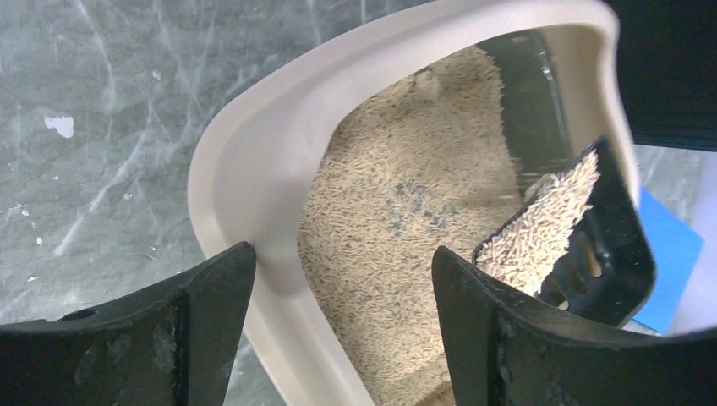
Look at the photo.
Would nudging the camera leftward bring the black slotted scoop at (599, 283) closer to the middle of the view?
no
Is a small rightward camera yaw a good way to centre the black slotted scoop at (599, 283)?
yes
If I push the litter box at (549, 40) from its left side, will it move away from the centre or toward the centre of the photo?
away from the centre
